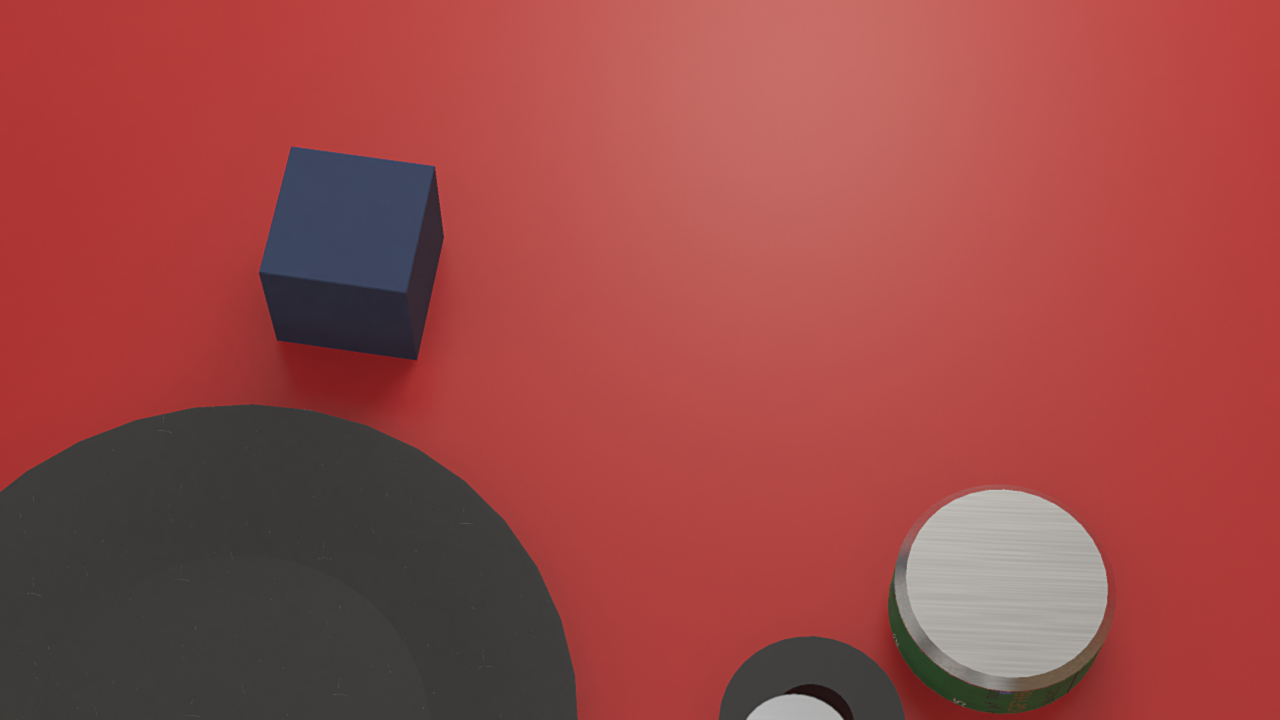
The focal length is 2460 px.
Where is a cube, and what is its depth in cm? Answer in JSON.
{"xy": [353, 253], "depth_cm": 97.3}
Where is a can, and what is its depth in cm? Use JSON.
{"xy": [1001, 599], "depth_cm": 93.6}
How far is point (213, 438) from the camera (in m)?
0.980
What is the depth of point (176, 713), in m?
0.945
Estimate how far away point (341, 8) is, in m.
1.098
